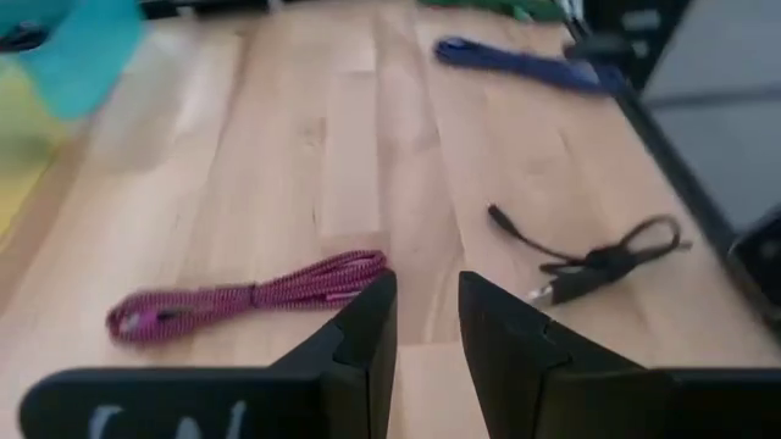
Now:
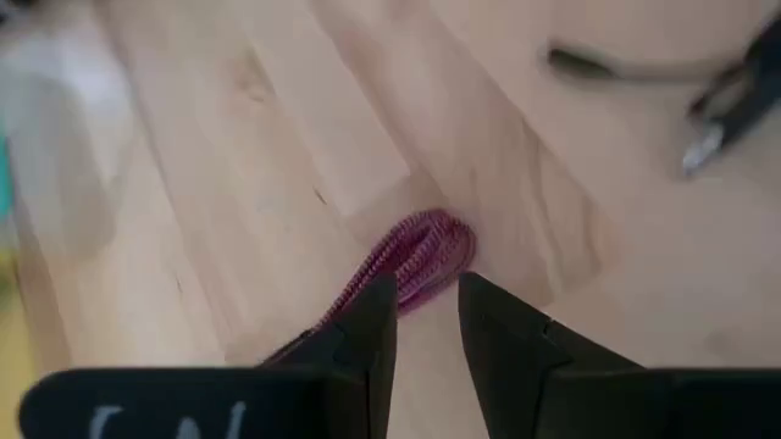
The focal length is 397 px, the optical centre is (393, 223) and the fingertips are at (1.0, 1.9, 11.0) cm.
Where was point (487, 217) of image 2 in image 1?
[409, 277]
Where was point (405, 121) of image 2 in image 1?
[393, 202]
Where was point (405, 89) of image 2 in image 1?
[403, 186]
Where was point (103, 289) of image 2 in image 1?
[115, 197]
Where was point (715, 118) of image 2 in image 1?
[552, 282]
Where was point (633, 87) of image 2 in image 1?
[525, 247]
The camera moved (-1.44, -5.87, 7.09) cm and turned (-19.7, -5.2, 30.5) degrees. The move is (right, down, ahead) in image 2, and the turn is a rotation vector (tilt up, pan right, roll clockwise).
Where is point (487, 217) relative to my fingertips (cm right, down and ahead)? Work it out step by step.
In image 1: (409, 277)
Lens distortion: small
With the camera's turn undone = (409, 277) rotated by (19.7, 5.2, -30.5) degrees = (434, 119)
Disparity in y = 119 - 217 = -98 px
Pixels from centre = 119 - 223 = -104 px
Depth = (focal length * move down - pixels from centre * move ahead) / disparity = (397 * (-5.87) - (-104) * 7.09) / (-98) = (-2330.39 - (-737.36)) / (-98) = -1593.03 / (-98) = 16.3 cm
Right of the camera = (x - centre x) * depth / focal length = (487 - 393) * 16.3 / 397 = 3.9 cm
Down from the camera = (y - centre y) * depth / focal length = (217 - 223) * 16.3 / 397 = -0.2 cm
From the fingertips = (right, down, depth) - fingertips = (3.9, -0.2, 16.3) - (1.0, 1.9, 11.0) = (2.9, -2.1, 5.3) cm
Is that point where the fingertips would close? no
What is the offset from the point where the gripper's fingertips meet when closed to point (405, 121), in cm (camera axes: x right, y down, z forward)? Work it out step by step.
In image 1: (393, 202)
Lens distortion: small
With the camera's turn undone = (393, 202) rotated by (19.7, 5.2, -30.5) degrees = (380, 57)
Disparity in y = 57 - 121 = -64 px
Pixels from centre = 57 - 223 = -166 px
Depth = (focal length * move down - pixels from centre * move ahead) / disparity = (397 * (-5.87) - (-166) * 7.09) / (-64) = (-2330.39 - (-1176.94)) / (-64) = -1153.45 / (-64) = 18.0 cm
Right of the camera = (x - centre x) * depth / focal length = (405 - 393) * 18.0 / 397 = 0.5 cm
Down from the camera = (y - centre y) * depth / focal length = (121 - 223) * 18.0 / 397 = -4.6 cm
From the fingertips = (right, down, depth) - fingertips = (0.5, -4.6, 18.0) - (1.0, 1.9, 11.0) = (-0.5, -6.5, 7.0) cm
Is that point where the fingertips would close? no
